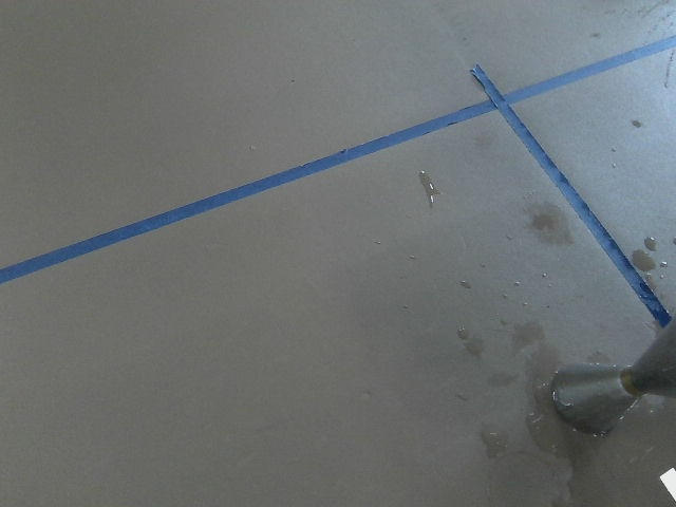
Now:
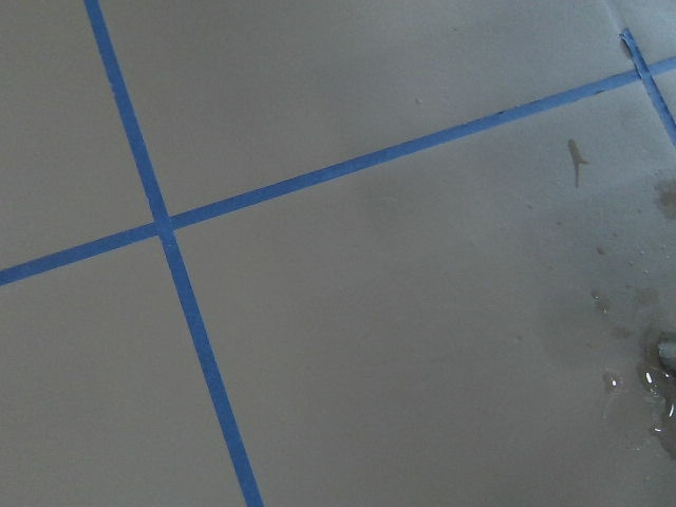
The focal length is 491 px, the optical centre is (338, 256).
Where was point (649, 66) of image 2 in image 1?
[504, 95]
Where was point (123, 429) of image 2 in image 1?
out of view
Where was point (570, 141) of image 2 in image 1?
[422, 173]
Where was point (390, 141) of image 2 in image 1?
[218, 188]
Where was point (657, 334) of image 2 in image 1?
[548, 377]
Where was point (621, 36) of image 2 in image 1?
[471, 72]
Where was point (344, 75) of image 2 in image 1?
[173, 131]
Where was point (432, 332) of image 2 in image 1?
[259, 393]
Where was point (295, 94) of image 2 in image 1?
[118, 152]
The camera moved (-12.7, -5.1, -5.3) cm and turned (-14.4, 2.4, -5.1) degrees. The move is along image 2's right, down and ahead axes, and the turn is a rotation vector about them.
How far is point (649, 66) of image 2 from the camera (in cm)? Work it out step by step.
Same point in image 1: (504, 95)
Lens distortion: small
With the camera's turn undone = (504, 95) rotated by (14.4, -2.4, 5.1) degrees = (521, -36)
Disparity in x = 521 - 649 = -128 px
Pixels from centre = 521 - 338 = 183 px
Depth = (focal length * move right - pixels from centre * move ahead) / disparity = (491 * (-12.7) - 183 * (-5.3)) / (-128) = (-6235.7 - (-969.9)) / (-128) = -5265.8 / (-128) = 41.1 cm
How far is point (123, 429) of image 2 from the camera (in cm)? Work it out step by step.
Same point in image 1: out of view, so can't triangulate
Depth ≈ 30.9 cm
